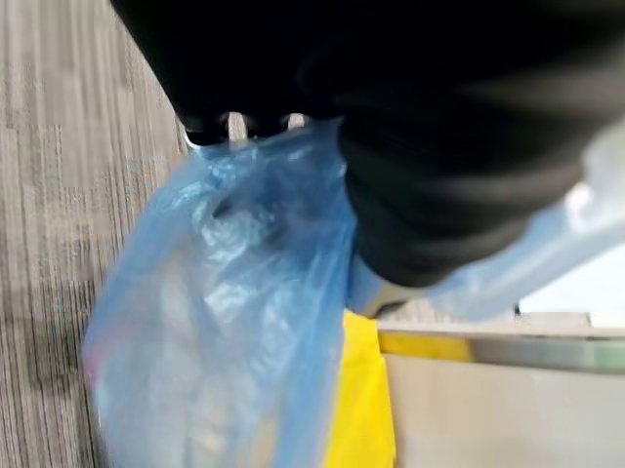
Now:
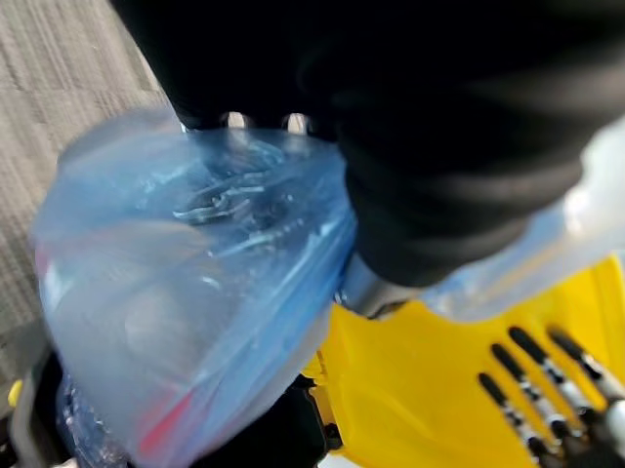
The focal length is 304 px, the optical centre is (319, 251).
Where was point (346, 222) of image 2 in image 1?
moved
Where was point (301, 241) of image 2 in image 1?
moved
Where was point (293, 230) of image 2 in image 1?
moved
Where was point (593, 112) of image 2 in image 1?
on the gripper
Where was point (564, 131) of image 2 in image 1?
on the gripper
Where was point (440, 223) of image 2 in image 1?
on the gripper
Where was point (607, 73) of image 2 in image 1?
on the gripper
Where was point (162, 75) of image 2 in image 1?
on the gripper
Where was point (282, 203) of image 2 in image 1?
moved
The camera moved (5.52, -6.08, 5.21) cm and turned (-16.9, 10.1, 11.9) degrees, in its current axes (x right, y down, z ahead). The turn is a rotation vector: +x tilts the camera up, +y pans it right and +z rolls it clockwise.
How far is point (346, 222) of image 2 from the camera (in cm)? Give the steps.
In image 1: it moved, so can't triangulate
Depth ~ 10.0 cm
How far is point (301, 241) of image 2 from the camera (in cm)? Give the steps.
In image 1: it moved, so can't triangulate
Depth ~ 10.1 cm
